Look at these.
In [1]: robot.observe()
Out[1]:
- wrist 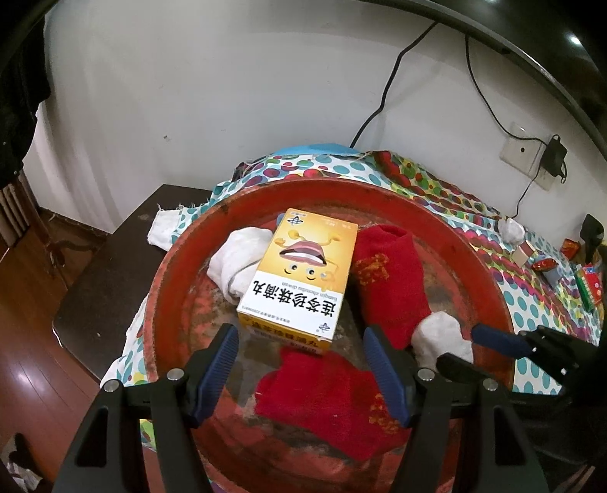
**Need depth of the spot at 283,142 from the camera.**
43.8 centimeters

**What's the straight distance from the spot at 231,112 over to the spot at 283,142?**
12.7 centimeters

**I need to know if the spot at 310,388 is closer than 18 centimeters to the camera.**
yes

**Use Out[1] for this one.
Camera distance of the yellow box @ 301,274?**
12.9 centimeters

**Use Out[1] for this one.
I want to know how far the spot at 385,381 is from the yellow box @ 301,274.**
7.2 centimeters

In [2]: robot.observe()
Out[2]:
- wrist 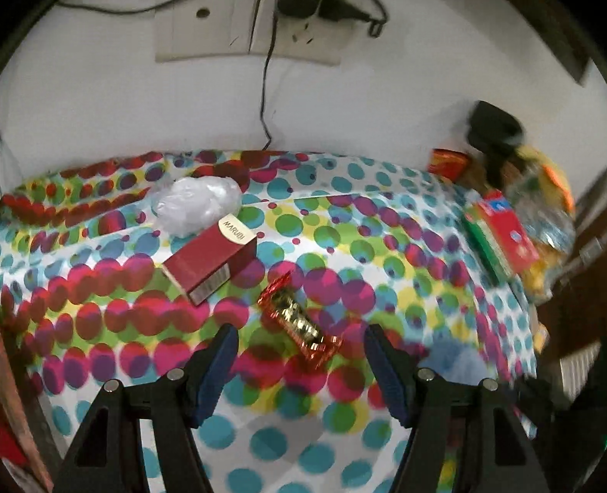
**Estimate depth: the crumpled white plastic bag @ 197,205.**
15.5 centimeters

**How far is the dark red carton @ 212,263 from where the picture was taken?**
13.8 centimeters

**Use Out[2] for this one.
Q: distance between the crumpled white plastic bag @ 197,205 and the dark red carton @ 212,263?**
4.8 centimeters

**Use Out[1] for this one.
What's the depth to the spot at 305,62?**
31.8 centimeters

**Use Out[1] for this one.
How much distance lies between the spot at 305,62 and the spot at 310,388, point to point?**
44.6 centimeters

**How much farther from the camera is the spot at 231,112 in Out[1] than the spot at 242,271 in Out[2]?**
24.3 centimeters

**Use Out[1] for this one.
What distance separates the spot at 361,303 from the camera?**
17.7 centimeters

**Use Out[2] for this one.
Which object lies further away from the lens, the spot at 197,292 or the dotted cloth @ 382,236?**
the dotted cloth @ 382,236

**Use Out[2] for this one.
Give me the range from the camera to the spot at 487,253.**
22.3 centimeters

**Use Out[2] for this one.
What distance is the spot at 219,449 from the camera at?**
9.7 centimeters

